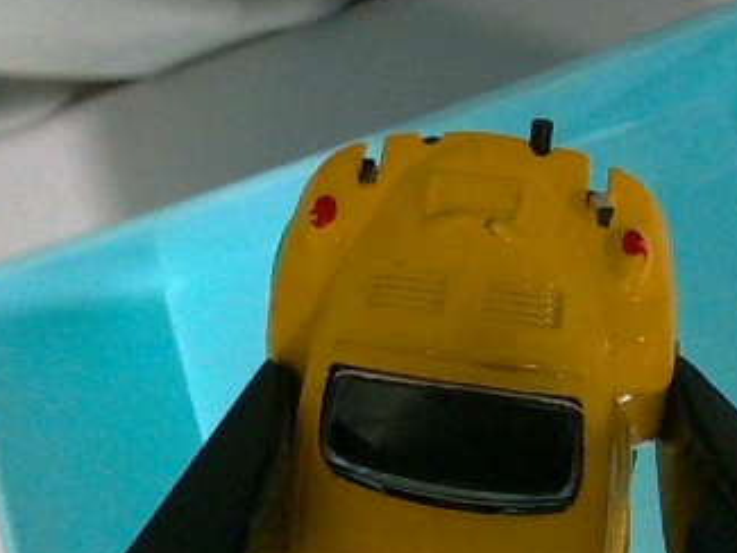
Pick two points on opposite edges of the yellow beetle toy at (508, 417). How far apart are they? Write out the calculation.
Physical size ≈ 3.5 cm
Edge pixels: (298, 417), (658, 417)
Size in pixels = 658 - 298 = 360 px
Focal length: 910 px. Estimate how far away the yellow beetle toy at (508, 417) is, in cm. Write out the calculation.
Distance from the camera = focal length * physical size / size in pixels = 910 * 3.5 / 360 = 8.8 cm
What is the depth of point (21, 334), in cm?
28.6
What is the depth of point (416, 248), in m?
0.09
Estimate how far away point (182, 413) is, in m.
0.34
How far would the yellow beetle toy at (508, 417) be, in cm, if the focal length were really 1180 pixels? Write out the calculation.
Distance from the camera = focal length * physical size / size in pixels = 1180 * 3.5 / 360 = 11.5 cm
